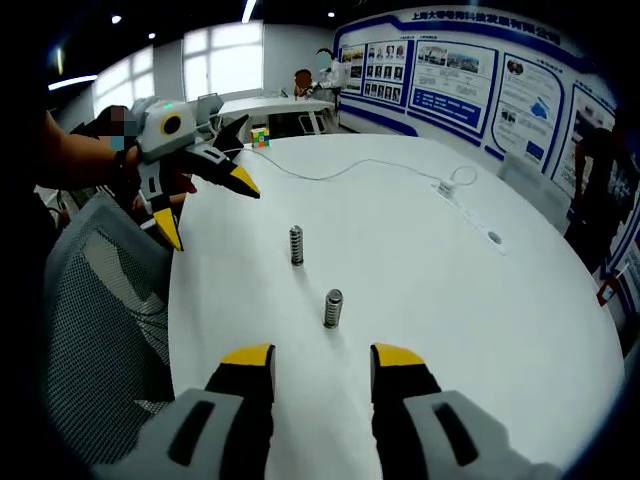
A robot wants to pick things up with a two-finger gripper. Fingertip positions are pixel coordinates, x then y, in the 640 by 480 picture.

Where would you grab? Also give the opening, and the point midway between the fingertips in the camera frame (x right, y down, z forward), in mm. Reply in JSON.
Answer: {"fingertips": [[288, 258], [305, 237]], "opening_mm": 41, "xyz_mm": [-33, 1, 257]}

